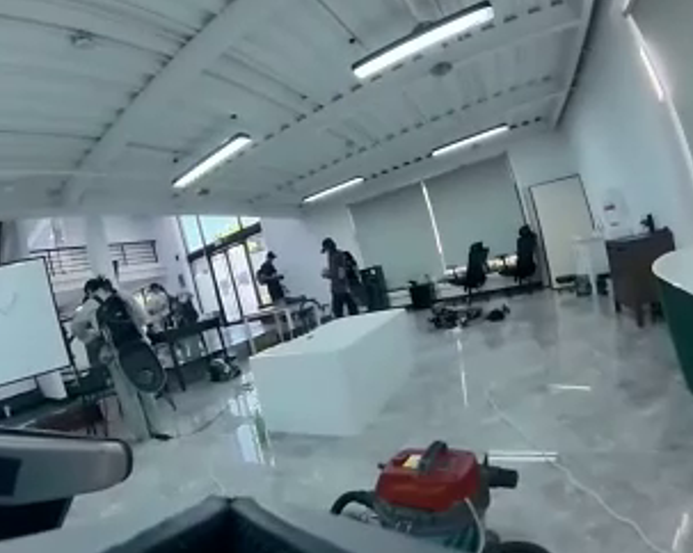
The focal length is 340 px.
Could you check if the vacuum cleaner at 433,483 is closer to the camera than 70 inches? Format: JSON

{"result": true}

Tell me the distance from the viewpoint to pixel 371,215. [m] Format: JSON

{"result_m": 6.448}

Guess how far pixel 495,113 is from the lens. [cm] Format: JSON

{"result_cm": 509.4}

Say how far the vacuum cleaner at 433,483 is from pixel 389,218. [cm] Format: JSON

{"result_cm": 582.2}

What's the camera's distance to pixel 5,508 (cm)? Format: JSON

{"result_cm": 9.0}

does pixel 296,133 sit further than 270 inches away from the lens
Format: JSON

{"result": false}

